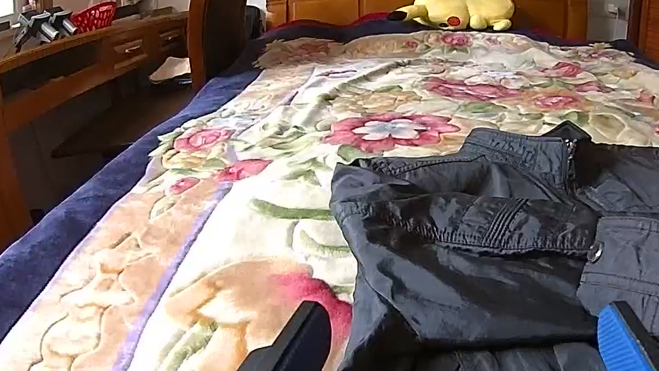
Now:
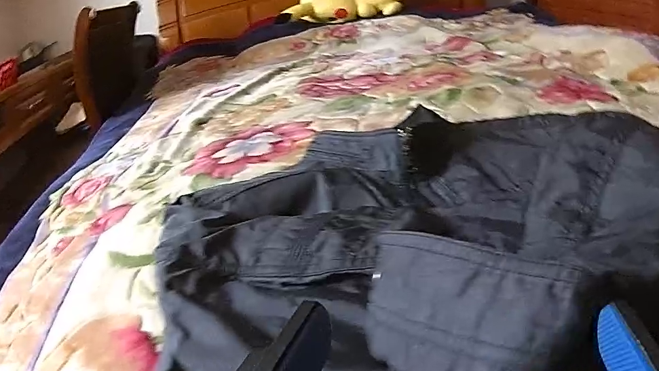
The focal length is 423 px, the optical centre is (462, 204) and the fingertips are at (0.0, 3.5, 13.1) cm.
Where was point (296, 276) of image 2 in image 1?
[496, 248]
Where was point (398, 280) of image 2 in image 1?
[633, 253]
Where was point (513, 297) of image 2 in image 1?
out of view
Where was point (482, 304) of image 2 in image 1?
out of view
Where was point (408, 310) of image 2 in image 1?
[644, 275]
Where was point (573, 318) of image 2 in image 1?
out of view
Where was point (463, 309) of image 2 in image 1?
out of view
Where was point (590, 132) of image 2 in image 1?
out of view
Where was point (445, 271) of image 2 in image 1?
out of view
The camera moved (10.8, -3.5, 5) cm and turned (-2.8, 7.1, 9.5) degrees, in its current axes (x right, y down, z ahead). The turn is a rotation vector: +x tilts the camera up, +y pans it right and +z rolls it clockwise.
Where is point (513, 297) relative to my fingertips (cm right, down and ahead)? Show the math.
Match in image 1: out of view, so can't triangulate
Depth ~ 16.6 cm
Right of the camera = (x - centre x) * depth / focal length = (513 - 462) * 16.6 / 423 = 2.0 cm
Down from the camera = (y - centre y) * depth / focal length = (297 - 204) * 16.6 / 423 = 3.6 cm
From the fingertips = (right, down, depth) - fingertips = (2.0, 3.6, 16.6) - (0.0, 3.5, 13.1) = (2.0, 0.1, 3.5) cm
Is that point where the fingertips would close? no
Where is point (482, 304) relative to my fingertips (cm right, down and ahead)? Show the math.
Match in image 1: out of view, so can't triangulate
Depth ~ 17.2 cm
Right of the camera = (x - centre x) * depth / focal length = (482 - 462) * 17.2 / 423 = 0.8 cm
Down from the camera = (y - centre y) * depth / focal length = (304 - 204) * 17.2 / 423 = 4.1 cm
From the fingertips = (right, down, depth) - fingertips = (0.8, 4.1, 17.2) - (0.0, 3.5, 13.1) = (0.8, 0.6, 4.1) cm
Is that point where the fingertips would close? no
